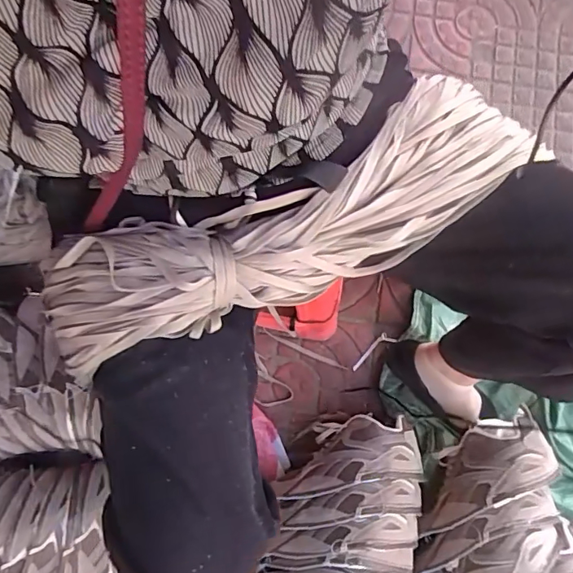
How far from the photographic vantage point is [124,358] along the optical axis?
0.391 metres

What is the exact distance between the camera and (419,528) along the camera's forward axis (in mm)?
711

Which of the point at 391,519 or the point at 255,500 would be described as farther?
the point at 391,519

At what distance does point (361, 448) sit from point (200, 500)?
1.256 ft

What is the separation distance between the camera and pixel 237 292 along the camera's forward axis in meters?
0.383

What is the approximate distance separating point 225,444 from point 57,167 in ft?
0.805

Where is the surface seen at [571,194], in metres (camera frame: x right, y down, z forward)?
(0.243, -0.078, 0.412)

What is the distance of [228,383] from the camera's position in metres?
0.422

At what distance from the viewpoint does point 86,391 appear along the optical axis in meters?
0.671

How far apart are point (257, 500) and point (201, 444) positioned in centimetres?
8.7

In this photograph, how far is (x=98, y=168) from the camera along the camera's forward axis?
27.7 centimetres

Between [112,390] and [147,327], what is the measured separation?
6.4cm

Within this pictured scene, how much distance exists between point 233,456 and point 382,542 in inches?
14.75

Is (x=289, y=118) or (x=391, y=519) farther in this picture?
(x=391, y=519)

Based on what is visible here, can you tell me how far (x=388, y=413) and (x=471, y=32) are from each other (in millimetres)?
766

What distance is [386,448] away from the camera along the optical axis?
2.242 feet

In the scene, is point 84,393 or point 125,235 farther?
point 84,393

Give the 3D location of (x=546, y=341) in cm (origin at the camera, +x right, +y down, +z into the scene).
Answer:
(24.6, 5.2, 45.8)

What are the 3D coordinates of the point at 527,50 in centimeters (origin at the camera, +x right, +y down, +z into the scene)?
(47.6, -46.7, 95.6)

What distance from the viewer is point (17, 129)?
0.758 ft

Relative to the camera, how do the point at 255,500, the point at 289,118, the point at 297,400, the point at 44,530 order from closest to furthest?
1. the point at 289,118
2. the point at 255,500
3. the point at 44,530
4. the point at 297,400

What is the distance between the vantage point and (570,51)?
3.172ft

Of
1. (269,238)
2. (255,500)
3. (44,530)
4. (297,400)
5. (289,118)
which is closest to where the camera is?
(289,118)
